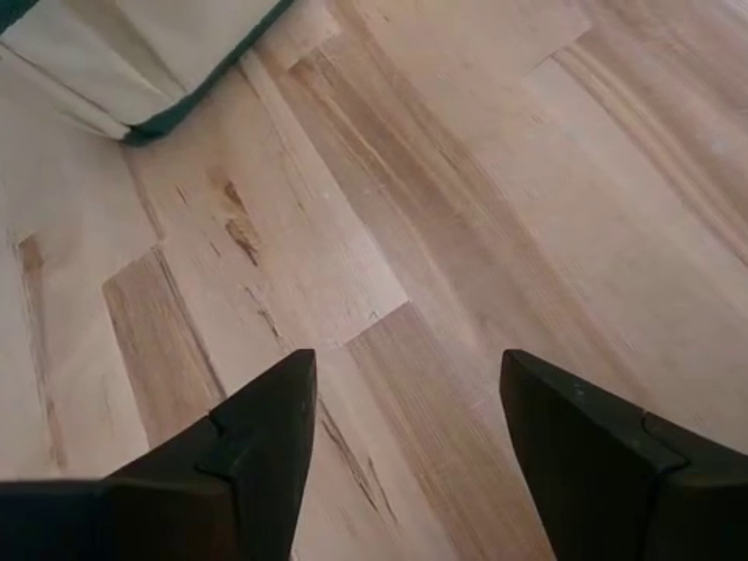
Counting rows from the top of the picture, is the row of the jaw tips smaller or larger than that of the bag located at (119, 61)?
Larger
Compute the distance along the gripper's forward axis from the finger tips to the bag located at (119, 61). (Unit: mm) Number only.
151
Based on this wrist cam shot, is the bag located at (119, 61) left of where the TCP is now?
Yes
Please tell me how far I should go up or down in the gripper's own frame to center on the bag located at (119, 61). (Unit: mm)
up: 70
